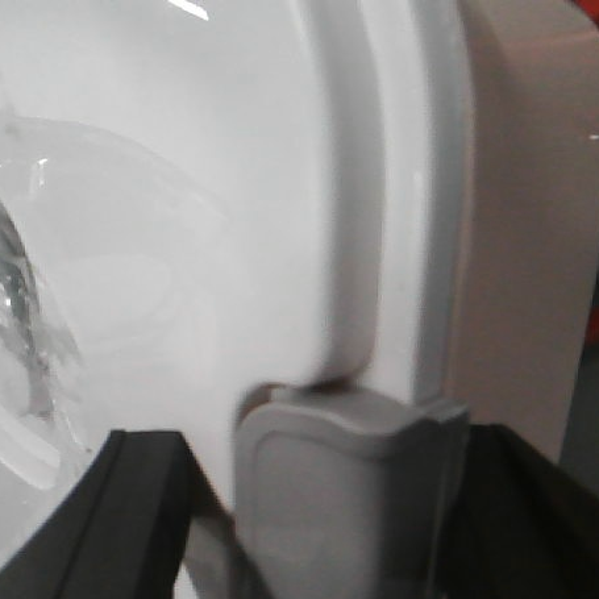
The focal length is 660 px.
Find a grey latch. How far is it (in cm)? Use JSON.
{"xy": [348, 474], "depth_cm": 8.3}
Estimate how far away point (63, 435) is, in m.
0.171
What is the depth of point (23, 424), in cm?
20.0
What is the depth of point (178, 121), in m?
0.092
